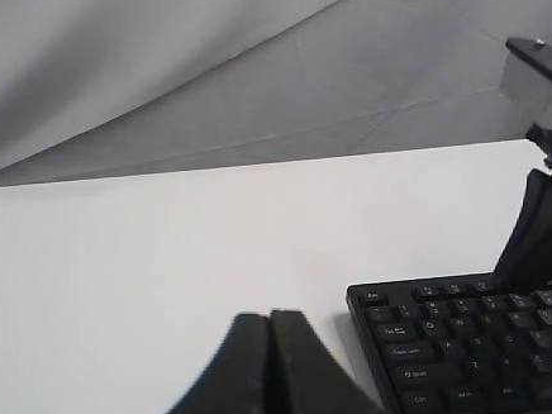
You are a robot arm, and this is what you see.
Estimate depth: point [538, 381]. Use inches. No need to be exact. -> 14
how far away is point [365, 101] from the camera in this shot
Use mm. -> 1020
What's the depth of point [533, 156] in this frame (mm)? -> 660
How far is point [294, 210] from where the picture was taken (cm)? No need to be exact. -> 56
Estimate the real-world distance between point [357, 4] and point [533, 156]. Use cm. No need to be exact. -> 39
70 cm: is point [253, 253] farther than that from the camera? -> No.
